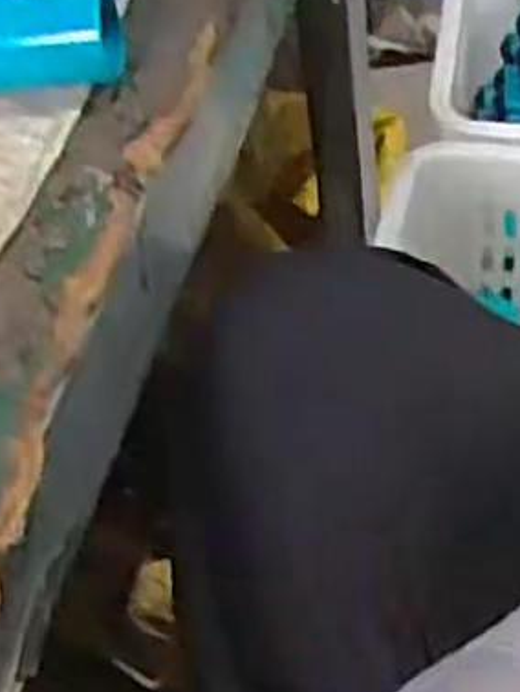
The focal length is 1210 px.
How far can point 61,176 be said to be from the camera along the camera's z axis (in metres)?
0.383

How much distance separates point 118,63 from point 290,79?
0.446 meters

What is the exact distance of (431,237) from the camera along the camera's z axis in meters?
0.895

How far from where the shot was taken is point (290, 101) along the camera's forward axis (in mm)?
838

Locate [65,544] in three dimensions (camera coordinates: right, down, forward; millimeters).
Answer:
(-54, 56, 342)

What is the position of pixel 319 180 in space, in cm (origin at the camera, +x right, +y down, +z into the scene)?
(4.3, -11.6, 86.7)

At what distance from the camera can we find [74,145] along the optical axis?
392 millimetres

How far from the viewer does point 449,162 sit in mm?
838

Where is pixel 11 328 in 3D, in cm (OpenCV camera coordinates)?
(-6.6, -0.4, 33.8)

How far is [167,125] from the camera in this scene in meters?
0.407

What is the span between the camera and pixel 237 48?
1.519 feet

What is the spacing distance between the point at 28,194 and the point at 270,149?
0.497m

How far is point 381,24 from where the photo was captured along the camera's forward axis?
1417 mm

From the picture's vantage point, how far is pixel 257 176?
87.6 centimetres
